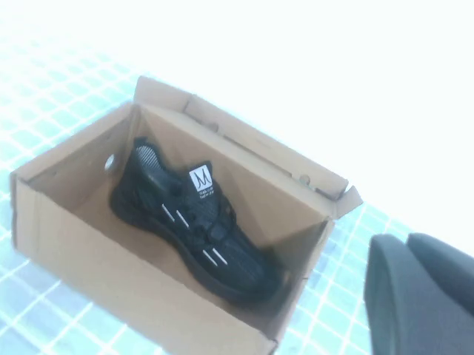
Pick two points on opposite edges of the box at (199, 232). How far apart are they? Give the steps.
Physical span ≈ 33.8 cm
Endpoints: (54, 148), (301, 291)
Span in the image = √((301 − 54)² + (291 − 148)²) = 285 px
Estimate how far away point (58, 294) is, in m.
0.528
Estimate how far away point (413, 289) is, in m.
0.088
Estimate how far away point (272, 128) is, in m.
0.819
